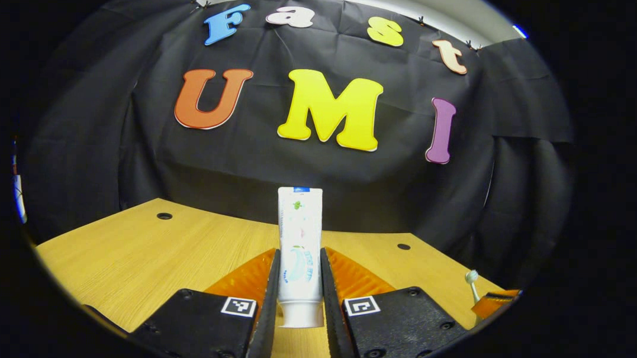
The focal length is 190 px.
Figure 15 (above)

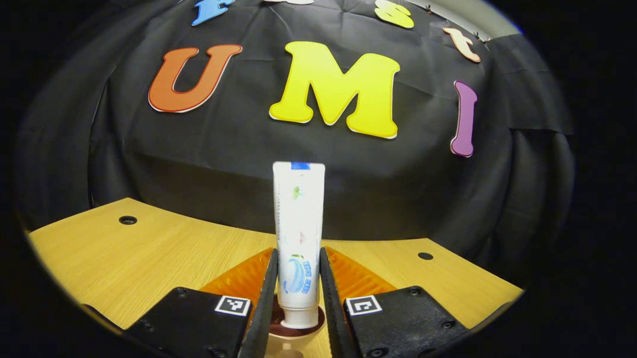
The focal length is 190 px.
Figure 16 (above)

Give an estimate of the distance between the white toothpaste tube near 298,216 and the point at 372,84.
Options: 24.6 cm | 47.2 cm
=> 47.2 cm
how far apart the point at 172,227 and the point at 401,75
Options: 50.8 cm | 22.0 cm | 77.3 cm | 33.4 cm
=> 77.3 cm
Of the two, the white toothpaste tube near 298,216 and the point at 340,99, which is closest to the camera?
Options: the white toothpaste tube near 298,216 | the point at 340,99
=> the white toothpaste tube near 298,216
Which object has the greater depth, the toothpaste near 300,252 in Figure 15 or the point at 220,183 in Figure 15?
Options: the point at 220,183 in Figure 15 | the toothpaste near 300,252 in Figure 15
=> the point at 220,183 in Figure 15
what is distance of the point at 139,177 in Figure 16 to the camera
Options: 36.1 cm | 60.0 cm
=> 36.1 cm
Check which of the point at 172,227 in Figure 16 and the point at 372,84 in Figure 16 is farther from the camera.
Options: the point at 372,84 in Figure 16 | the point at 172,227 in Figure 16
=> the point at 372,84 in Figure 16
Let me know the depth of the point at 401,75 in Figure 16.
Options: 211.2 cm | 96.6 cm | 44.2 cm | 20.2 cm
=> 44.2 cm
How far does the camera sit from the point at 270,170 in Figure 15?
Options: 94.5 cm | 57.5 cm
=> 57.5 cm
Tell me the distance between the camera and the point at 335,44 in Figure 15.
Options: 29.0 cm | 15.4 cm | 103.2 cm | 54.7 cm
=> 54.7 cm
